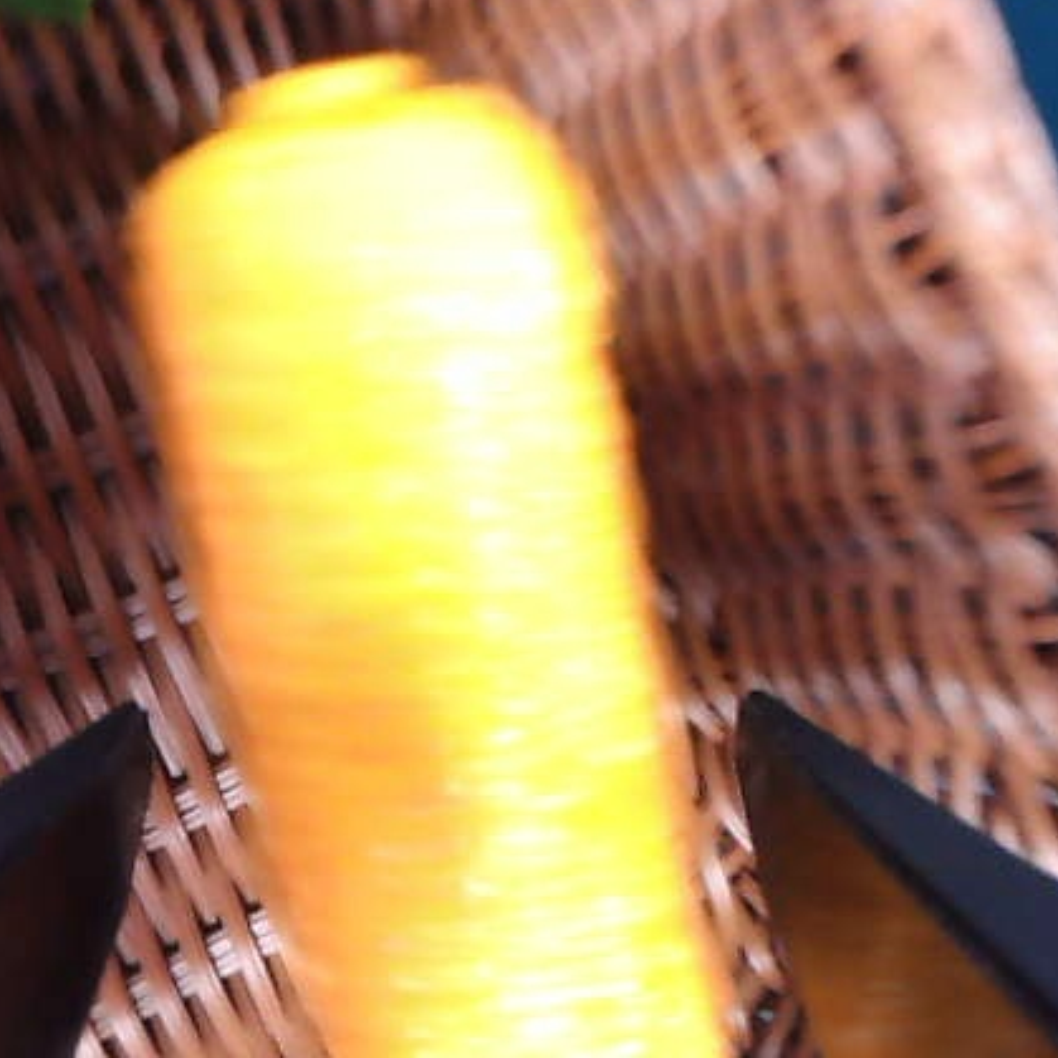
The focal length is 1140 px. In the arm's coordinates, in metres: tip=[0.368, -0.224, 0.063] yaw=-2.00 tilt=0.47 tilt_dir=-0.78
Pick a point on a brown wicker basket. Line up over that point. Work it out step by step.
Brown wicker basket: at (920, 521)
Going straight down, the gripper lands at: (457, 728)
Gap right in the image ≈ 0.049 m
Gap up in the image ≈ 0.021 m
Image right, in the arm's axes = (cos(yaw), sin(yaw)) = (cos(-2.00), sin(-2.00)) = (-0.416, -0.909)
Image up, in the arm's axes = (-sin(yaw), cos(yaw)) = (0.909, -0.416)
Move = gap right × image right + gap up × image up = 0.049 × (-0.416, -0.909) + 0.021 × (0.909, -0.416) = (-0.001, -0.053) m
Goal = tip + move = (0.368, -0.224) + (-0.001, -0.053) = (0.367, -0.277) m
Length of the move = √((-0.001)² + (-0.053)²) = 0.053 m
Lined up already (within 0.02 m)? 0.053 ≥ 0.02, so no
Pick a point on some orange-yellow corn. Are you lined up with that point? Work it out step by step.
Orange-yellow corn: at (369, 268)
Going straight down, the gripper lands at: (457, 728)
Gap right in the image ≈ -0.011 m
Gap up in the image ≈ 0.043 m
Image right, in the arm's axes = (cos(yaw), sin(yaw)) = (cos(-2.00), sin(-2.00)) = (-0.416, -0.909)
Image up, in the arm's axes = (-sin(yaw), cos(yaw)) = (0.909, -0.416)
Move = gap right × image right + gap up × image up = -0.011 × (-0.416, -0.909) + 0.043 × (0.909, -0.416) = (0.044, -0.008) m
Goal = tip + move = (0.368, -0.224) + (0.044, -0.008) = (0.412, -0.232) m
Length of the move = √(0.044² + (-0.008)²) = 0.045 m
Lined up (within 0.02 m)? 0.045 ≥ 0.02, so no
